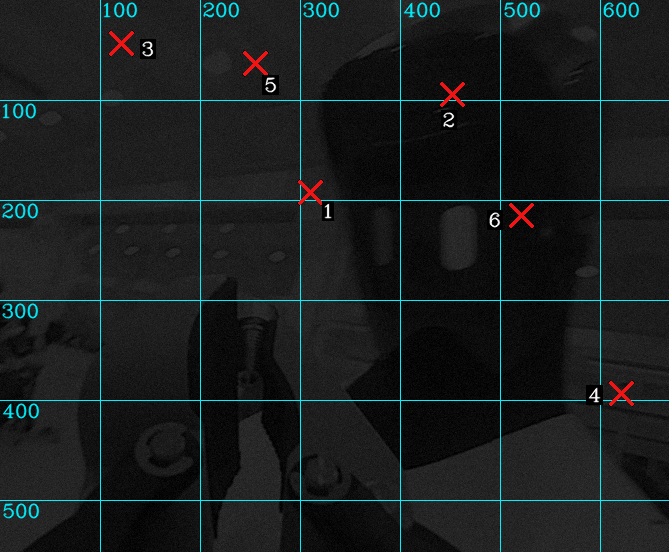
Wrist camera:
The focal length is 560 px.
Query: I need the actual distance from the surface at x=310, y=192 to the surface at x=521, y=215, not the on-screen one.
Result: About 600 cm
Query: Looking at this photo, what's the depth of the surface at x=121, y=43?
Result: About 509 cm
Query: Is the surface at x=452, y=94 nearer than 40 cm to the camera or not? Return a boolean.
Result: True
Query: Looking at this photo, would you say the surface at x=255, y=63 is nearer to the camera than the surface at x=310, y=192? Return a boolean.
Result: True
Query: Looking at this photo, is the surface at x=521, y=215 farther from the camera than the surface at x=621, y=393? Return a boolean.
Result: False
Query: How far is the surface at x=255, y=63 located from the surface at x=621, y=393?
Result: About 507 cm
